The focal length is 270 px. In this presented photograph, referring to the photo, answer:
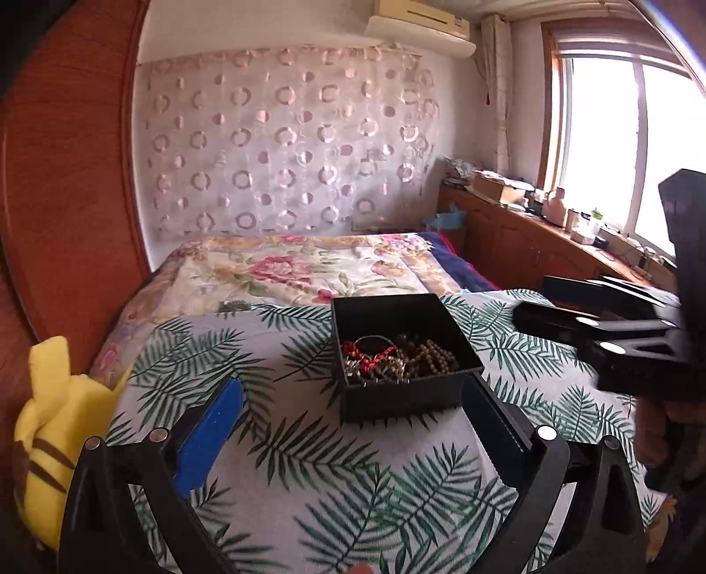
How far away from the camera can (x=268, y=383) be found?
0.866 ft

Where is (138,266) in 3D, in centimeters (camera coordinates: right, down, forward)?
(-96.0, -15.1, 93.4)

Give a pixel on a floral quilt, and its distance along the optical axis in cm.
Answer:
(300, 270), 110.9 cm

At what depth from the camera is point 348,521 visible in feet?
0.50

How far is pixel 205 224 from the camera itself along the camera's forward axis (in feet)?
5.95

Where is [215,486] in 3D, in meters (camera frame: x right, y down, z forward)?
(-0.112, 0.152, 0.162)

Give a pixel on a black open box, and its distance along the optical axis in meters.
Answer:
(435,400), 0.229 meters

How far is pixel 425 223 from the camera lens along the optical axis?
1963 mm

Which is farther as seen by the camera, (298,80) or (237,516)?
(298,80)

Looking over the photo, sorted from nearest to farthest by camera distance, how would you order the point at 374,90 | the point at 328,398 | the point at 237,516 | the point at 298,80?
the point at 237,516 < the point at 328,398 < the point at 298,80 < the point at 374,90

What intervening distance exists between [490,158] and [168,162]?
2490 mm

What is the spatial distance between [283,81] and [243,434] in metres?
2.07

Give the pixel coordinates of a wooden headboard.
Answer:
[66,177]

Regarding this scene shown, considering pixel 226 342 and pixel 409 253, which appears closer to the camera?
pixel 226 342

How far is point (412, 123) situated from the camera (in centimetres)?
174.3

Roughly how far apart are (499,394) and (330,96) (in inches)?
80.36

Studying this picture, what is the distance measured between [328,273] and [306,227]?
109.2 centimetres

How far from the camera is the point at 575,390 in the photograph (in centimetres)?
24.8

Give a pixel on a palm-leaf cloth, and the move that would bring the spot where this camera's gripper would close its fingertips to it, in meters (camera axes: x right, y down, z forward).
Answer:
[309,464], offset (-0.035, 0.101, 0.063)

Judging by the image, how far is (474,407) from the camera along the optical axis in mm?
96

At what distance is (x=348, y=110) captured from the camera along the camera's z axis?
1.62 meters

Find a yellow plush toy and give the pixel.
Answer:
(58, 424)

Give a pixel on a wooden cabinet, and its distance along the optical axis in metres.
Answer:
(530,234), 1.286 metres
